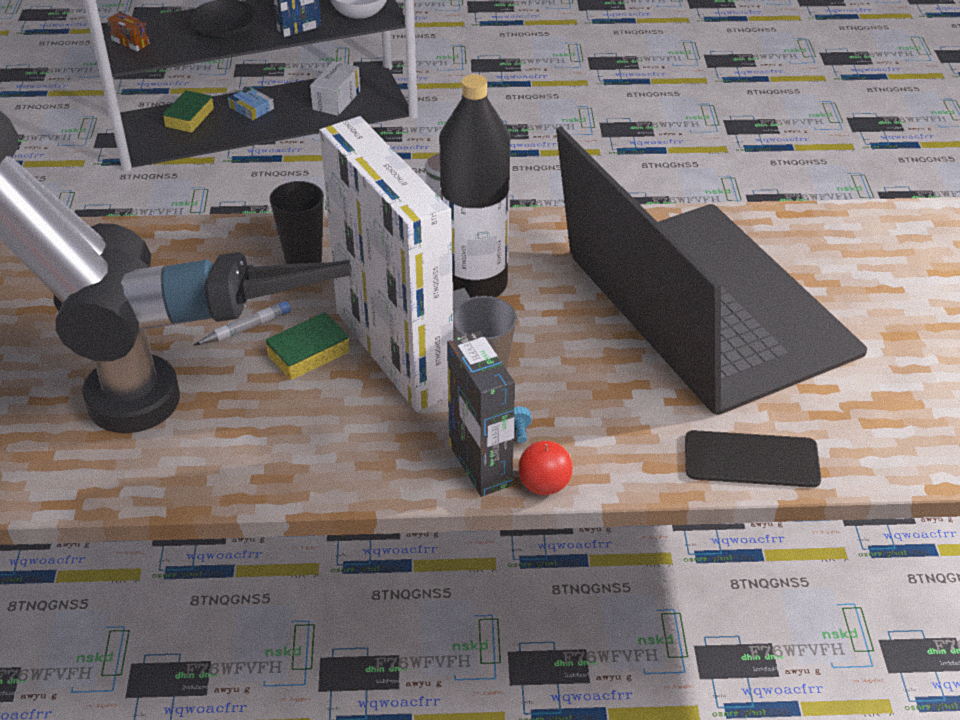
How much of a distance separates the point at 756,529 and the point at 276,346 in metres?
1.043

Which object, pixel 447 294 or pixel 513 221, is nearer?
pixel 447 294

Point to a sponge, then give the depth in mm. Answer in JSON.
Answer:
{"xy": [307, 345], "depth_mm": 1695}

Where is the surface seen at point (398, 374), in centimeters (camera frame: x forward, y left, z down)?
(165.9, 9.9, 1.8)

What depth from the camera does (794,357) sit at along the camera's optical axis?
1706 mm

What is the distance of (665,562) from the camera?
231.3 cm

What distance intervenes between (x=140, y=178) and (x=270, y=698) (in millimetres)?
1442

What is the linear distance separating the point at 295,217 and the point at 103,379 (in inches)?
13.20

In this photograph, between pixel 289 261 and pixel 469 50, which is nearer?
pixel 289 261

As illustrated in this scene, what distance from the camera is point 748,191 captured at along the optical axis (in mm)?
3078

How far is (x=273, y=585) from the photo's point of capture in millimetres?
2277

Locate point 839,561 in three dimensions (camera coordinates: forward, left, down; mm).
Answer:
(2315, -612, 343)

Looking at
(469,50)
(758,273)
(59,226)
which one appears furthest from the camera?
(469,50)

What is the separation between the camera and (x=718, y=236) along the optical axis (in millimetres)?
1882

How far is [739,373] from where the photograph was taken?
66.33 inches

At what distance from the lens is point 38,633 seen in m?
2.207

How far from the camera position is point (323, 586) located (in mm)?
2276

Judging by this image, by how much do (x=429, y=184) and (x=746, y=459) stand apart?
1.834ft

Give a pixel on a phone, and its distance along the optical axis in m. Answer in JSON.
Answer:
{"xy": [752, 458], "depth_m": 1.587}
